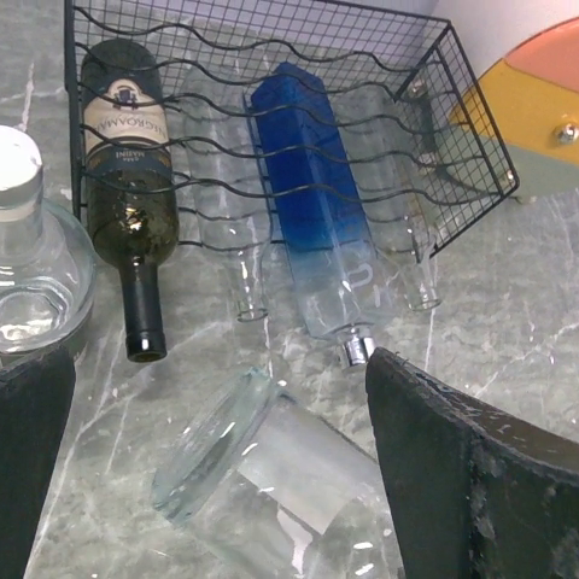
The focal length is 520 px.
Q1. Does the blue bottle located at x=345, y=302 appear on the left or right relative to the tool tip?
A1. right

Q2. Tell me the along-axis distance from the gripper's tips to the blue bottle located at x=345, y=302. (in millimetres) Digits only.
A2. 188

